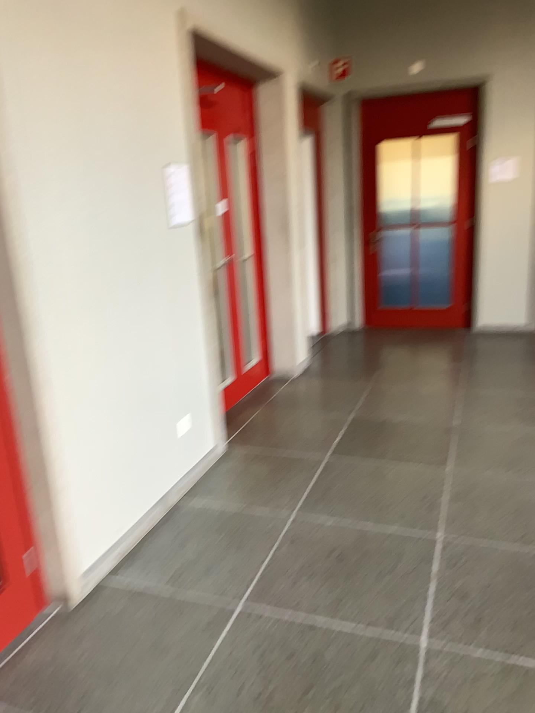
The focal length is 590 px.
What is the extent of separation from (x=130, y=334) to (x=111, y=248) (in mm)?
411

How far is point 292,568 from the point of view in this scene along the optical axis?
99.3 inches

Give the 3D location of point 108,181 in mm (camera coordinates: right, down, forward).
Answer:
(-692, -750, 2568)

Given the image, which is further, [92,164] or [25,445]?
[92,164]

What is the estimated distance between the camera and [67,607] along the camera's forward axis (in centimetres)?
234

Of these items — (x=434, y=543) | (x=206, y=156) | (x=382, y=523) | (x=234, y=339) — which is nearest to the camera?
(x=434, y=543)

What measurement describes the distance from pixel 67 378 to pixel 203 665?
3.85 ft

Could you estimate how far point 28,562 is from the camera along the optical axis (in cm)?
227

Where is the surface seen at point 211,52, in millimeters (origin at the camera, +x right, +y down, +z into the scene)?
(-347, -1843, 3627)

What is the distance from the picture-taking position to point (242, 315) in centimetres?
471

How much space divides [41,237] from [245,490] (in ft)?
5.67

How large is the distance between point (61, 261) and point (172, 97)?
51.0 inches

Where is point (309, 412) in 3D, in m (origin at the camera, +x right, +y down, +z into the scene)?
(0.30, 0.42, 4.33)

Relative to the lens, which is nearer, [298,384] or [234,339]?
[234,339]

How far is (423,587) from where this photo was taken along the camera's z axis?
7.74 ft

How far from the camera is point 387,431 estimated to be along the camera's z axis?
3.89 metres

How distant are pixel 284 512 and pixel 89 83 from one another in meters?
2.14

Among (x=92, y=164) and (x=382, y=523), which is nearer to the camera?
(x=92, y=164)

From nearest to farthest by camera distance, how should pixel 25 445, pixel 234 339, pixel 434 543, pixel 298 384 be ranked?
pixel 25 445, pixel 434 543, pixel 234 339, pixel 298 384

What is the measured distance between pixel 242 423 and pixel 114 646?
216 cm

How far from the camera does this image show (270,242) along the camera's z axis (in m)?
4.96

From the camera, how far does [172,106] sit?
3092mm

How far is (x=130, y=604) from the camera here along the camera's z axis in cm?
235
